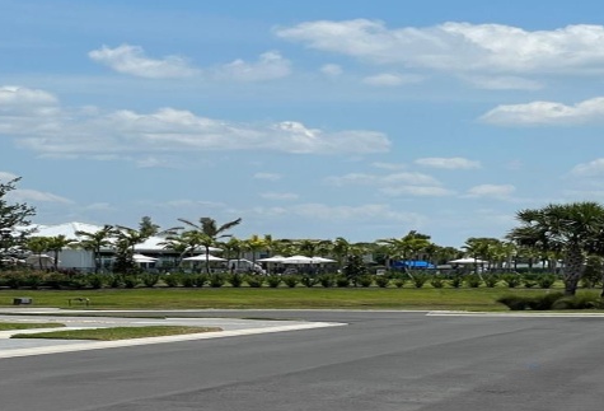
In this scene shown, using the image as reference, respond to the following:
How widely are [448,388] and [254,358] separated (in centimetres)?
666

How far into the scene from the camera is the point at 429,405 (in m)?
14.8

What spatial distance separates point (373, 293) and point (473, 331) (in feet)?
125

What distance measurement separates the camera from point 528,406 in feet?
48.6

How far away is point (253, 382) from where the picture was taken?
1780cm

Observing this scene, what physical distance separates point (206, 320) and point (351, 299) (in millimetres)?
21521

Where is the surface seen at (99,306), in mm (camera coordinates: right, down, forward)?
(-8590, 4269, 53189)

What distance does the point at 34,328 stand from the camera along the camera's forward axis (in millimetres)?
32321

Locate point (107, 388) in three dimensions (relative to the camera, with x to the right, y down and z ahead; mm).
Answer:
(-2599, 2446, 16701)

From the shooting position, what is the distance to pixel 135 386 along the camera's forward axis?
673 inches

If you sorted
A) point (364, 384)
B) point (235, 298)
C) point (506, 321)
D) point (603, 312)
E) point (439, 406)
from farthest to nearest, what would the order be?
1. point (235, 298)
2. point (603, 312)
3. point (506, 321)
4. point (364, 384)
5. point (439, 406)

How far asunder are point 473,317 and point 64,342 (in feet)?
66.7

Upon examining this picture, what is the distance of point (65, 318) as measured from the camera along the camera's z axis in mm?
40367

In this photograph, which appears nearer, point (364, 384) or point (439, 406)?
point (439, 406)

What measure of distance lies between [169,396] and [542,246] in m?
41.7

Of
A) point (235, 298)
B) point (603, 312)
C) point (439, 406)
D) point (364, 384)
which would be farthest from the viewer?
point (235, 298)

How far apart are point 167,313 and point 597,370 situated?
2807 centimetres

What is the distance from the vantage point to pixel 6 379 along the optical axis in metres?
18.2

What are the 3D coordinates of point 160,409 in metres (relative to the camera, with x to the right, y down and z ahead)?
(-1.61, 2.32, 14.24)

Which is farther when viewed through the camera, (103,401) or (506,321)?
(506,321)

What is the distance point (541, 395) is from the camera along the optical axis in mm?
16198

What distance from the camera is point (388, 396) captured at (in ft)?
52.0

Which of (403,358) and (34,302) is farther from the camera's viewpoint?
(34,302)
